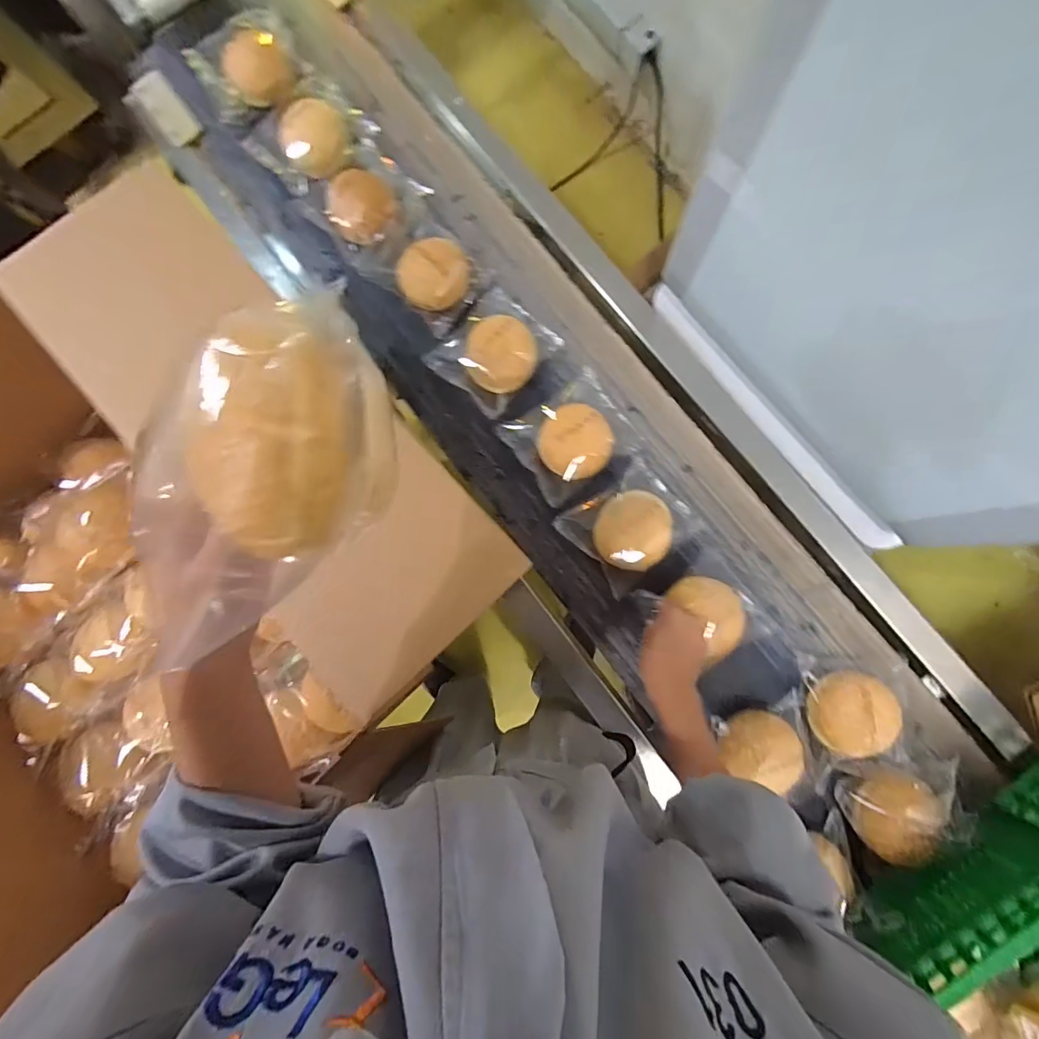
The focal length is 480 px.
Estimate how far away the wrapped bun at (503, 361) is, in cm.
64.8
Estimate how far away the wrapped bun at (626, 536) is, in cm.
61.6
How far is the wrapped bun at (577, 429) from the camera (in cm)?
63.6
